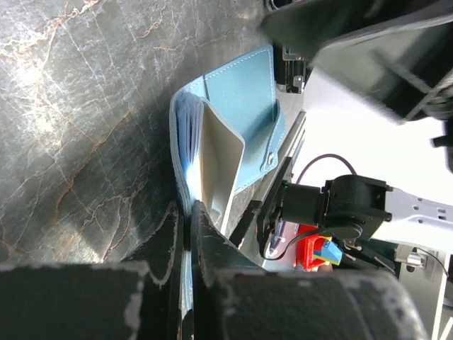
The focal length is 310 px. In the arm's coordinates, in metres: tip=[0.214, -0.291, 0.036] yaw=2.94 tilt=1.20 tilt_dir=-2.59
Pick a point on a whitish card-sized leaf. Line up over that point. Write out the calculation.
Whitish card-sized leaf: pixel (220, 159)
Going straight down, the gripper lands at: (136, 200)
Error right in the picture ≈ 0.028 m
Error up in the picture ≈ 0.021 m
Picture right, in the arm's axes = (cos(yaw), sin(yaw)) = (cos(2.94), sin(2.94)) = (-0.980, 0.200)
Picture up, in the arm's axes = (-sin(yaw), cos(yaw)) = (-0.200, -0.980)
Move = error right × picture right + error up × picture up = 0.028 × (-0.980, 0.200) + 0.021 × (-0.200, -0.980) = (-0.032, -0.015) m
Target = tip + move = (0.214, -0.291) + (-0.032, -0.015) = (0.182, -0.306) m
Length of the move = √((-0.032)² + (-0.015)²) = 0.035 m
Already lined up (within 0.02 m)? 0.035 ≥ 0.02, so no
